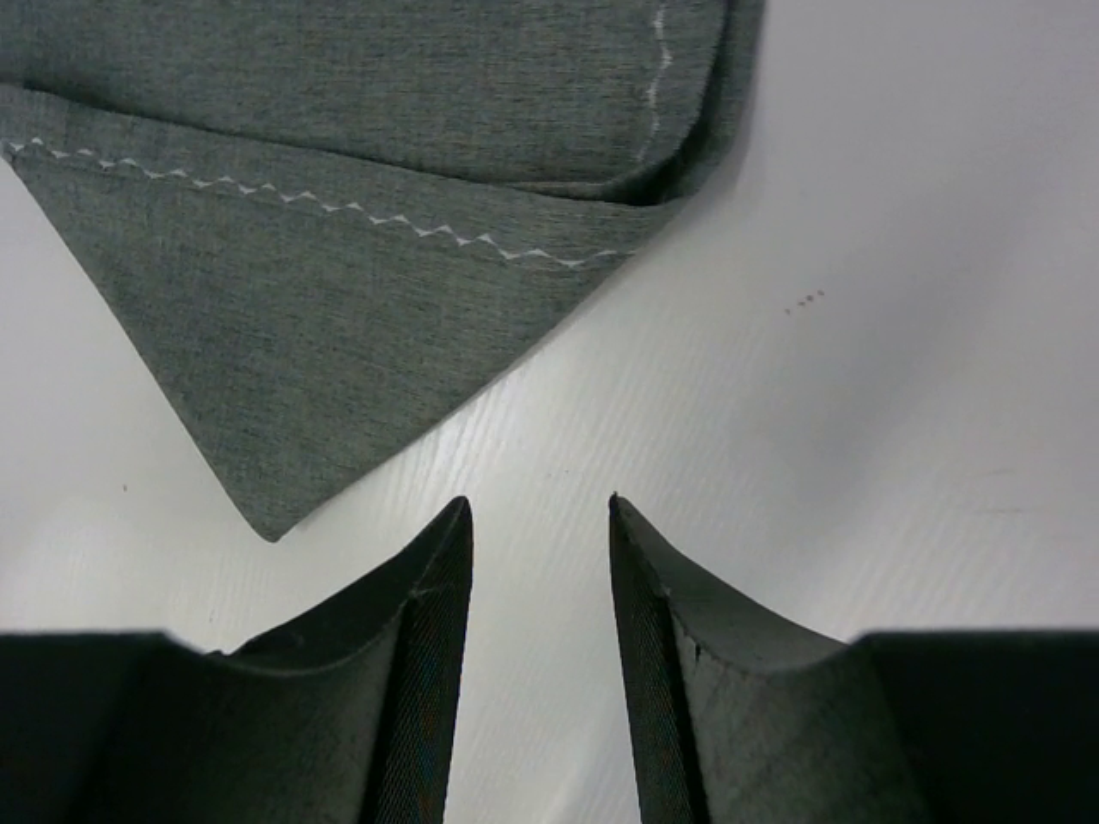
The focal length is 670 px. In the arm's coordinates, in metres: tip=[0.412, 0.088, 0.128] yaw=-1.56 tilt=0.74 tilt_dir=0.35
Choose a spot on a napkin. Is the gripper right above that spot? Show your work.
Napkin: pixel (346, 290)
Where the gripper would land: (628, 415)
Gap right in the picture ≈ -0.120 m
Gap up in the picture ≈ 0.048 m
Picture right, in the arm's axes = (cos(yaw), sin(yaw)) = (cos(-1.56), sin(-1.56)) = (0.011, -1.000)
Picture up, in the arm's axes = (-sin(yaw), cos(yaw)) = (1.000, 0.011)
Move = gap right × picture right + gap up × picture up = -0.120 × (0.011, -1.000) + 0.048 × (1.000, 0.011) = (0.047, 0.121) m
Target = tip + move = (0.412, 0.088) + (0.047, 0.121) = (0.459, 0.209) m
Distance to move = √(0.047² + 0.121²) = 0.130 m
Lined up (within 0.02 m)? 0.130 ≥ 0.02, so no
